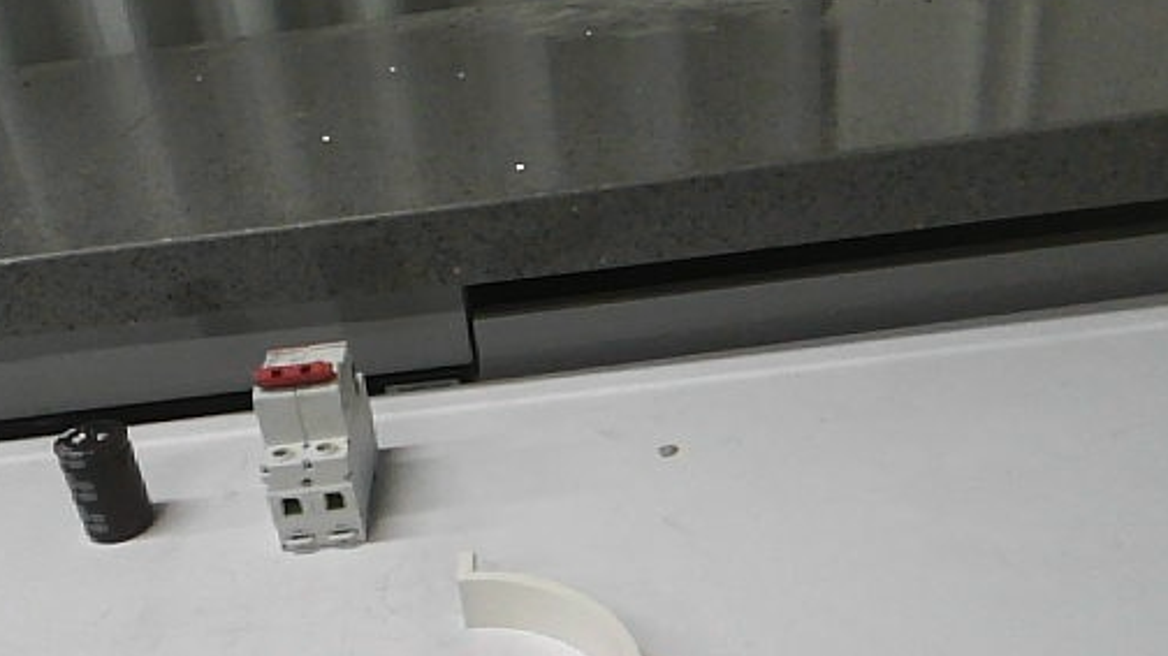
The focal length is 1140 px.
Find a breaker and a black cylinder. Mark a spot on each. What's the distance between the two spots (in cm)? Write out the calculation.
Breaker: at (314, 413), depth ~ 45.6 cm
Black cylinder: at (93, 453), depth ~ 47.7 cm
Difference across the image ~ 9.6 cm
Depth difference = 47.7 - 45.6 = 2.1 cm
Distance = sqrt(difference across the image**2 + depth difference**2) = sqrt(9.6**2 + 2.1**2) = 9.8 cm
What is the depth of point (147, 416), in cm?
59.7
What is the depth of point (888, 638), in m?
0.377
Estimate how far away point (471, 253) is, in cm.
53.9
